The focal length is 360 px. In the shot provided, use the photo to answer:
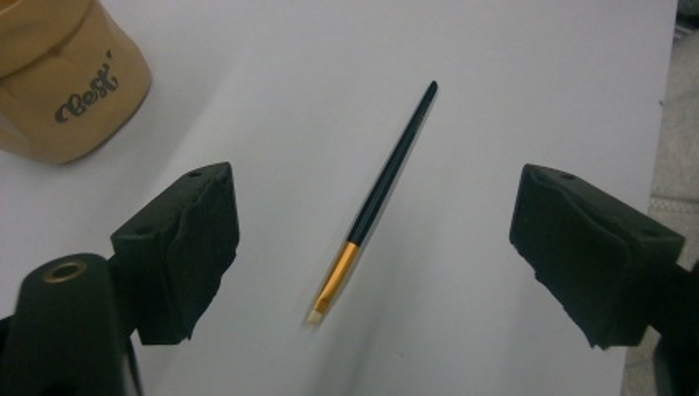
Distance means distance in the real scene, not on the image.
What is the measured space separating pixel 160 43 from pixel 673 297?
0.26 m

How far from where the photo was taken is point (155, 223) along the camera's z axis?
0.07 metres

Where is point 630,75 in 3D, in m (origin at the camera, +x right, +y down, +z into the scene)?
(0.177, -0.078, 0.223)

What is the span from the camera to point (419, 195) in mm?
192

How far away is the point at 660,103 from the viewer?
0.22 meters

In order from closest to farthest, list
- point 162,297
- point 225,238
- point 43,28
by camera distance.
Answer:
point 162,297 < point 225,238 < point 43,28

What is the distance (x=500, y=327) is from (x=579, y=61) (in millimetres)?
175

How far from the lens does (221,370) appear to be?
15.9cm

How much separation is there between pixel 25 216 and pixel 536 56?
0.30m

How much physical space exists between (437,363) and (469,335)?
2.0cm

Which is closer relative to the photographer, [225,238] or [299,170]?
[225,238]

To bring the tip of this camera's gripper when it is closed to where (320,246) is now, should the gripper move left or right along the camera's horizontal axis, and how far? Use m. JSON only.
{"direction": "left", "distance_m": 0.024}

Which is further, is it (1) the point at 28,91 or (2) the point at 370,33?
(2) the point at 370,33

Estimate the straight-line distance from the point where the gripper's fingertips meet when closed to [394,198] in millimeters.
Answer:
80

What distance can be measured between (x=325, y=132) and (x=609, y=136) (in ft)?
0.54

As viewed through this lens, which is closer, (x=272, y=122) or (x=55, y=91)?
(x=55, y=91)

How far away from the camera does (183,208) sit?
0.08 m

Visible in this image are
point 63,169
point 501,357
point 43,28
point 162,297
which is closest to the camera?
point 162,297

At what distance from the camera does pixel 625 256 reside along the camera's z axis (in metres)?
0.07

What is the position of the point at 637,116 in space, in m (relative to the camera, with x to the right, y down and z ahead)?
(0.172, -0.049, 0.213)

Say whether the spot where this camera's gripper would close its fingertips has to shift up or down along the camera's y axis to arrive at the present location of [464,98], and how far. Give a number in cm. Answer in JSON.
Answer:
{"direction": "up", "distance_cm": 6.2}

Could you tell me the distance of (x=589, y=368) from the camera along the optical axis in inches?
6.49

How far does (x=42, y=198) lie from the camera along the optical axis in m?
0.18

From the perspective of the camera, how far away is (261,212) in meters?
0.18

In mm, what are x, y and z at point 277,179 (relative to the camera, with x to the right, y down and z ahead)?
(-39, -10, 192)

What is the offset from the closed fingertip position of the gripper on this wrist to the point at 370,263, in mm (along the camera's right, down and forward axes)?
(0, 30, 67)

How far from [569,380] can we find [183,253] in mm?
177
